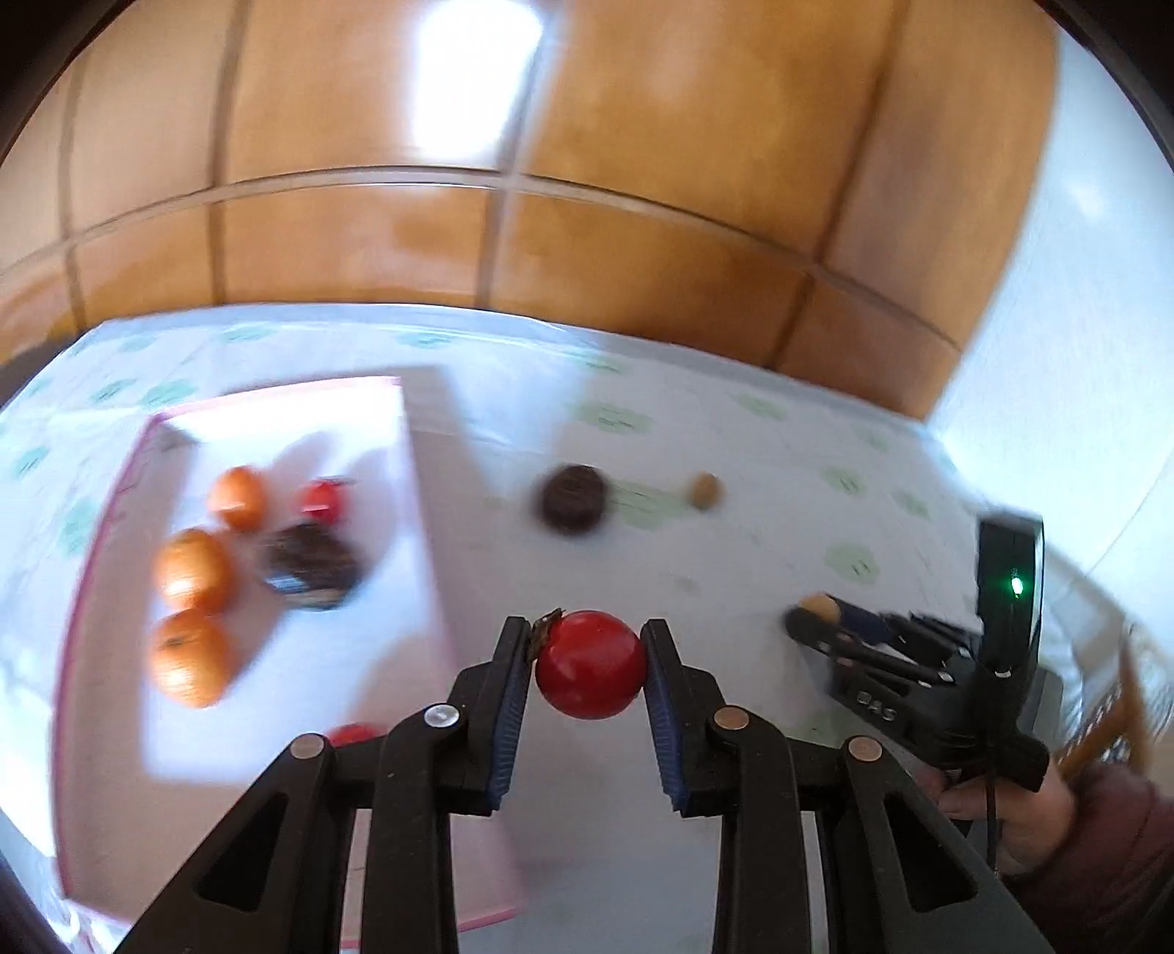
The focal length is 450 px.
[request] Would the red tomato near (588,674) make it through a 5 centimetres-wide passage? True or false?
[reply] true
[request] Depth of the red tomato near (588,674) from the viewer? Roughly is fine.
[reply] 0.10 metres
